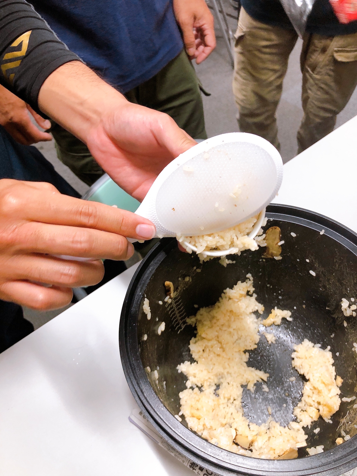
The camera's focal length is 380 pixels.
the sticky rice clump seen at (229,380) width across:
0.080 m
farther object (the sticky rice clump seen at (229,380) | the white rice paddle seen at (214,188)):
the sticky rice clump
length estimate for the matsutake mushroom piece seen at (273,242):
0.028 m
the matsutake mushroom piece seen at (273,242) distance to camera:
0.347 m
